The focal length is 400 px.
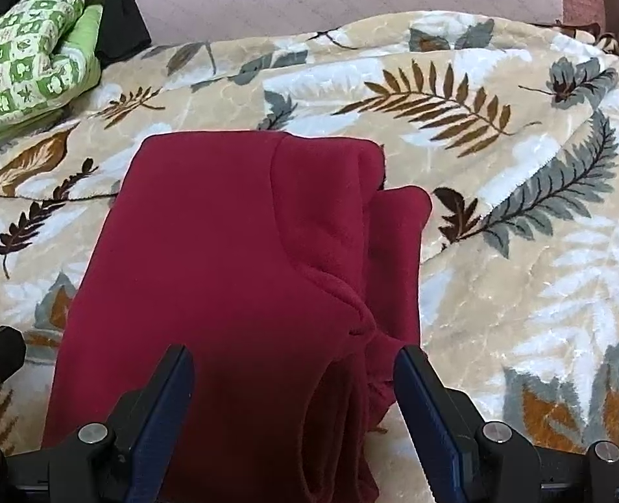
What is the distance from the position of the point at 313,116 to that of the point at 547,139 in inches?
8.86

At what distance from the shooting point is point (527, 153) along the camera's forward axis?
0.288 m

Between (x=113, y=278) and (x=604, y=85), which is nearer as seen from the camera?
(x=113, y=278)

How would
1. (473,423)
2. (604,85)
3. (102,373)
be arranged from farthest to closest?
1. (604,85)
2. (102,373)
3. (473,423)

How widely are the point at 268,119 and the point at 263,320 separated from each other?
27.5cm

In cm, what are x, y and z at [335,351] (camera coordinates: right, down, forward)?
(1.1, 4.0, 15.7)

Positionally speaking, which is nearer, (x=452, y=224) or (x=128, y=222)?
(x=128, y=222)

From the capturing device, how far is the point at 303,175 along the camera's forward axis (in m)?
0.241

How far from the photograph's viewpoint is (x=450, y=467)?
71 millimetres

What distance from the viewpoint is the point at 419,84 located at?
15.21 inches

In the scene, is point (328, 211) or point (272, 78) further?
point (272, 78)

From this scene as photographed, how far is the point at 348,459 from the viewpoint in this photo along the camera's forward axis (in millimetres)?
160

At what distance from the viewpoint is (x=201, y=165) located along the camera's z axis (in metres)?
0.268

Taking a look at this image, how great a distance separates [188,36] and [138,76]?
9.6cm

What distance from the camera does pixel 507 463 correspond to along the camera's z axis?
6.5 cm

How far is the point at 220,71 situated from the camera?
508mm

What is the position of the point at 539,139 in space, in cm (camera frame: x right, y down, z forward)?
(19.8, -9.4, 29.3)

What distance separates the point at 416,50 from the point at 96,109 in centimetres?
46.6

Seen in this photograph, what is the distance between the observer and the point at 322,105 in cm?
39.6

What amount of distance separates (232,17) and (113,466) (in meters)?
0.557

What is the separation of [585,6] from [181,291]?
24.93 inches

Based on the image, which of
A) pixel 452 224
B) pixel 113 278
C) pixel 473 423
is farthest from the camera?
pixel 452 224

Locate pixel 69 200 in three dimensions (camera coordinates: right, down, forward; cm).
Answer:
(-25.7, -5.5, 37.3)
